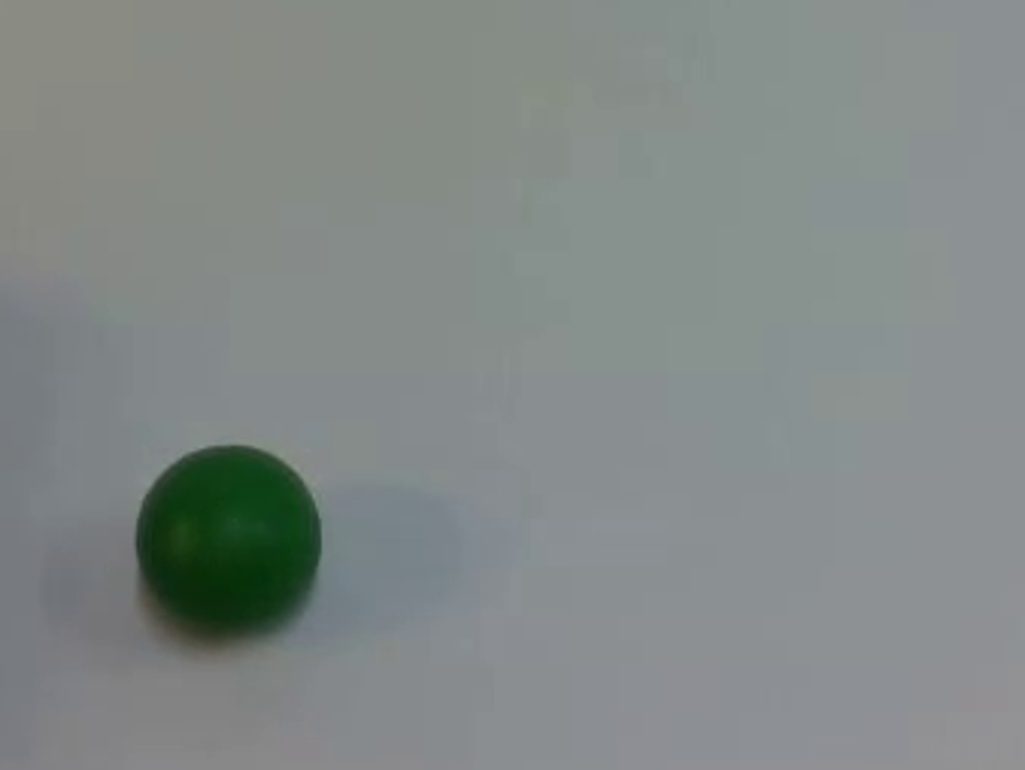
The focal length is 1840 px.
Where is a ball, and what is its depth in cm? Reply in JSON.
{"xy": [225, 535], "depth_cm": 42.4}
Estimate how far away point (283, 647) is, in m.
0.443
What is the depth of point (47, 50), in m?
0.593
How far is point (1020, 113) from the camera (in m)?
0.543
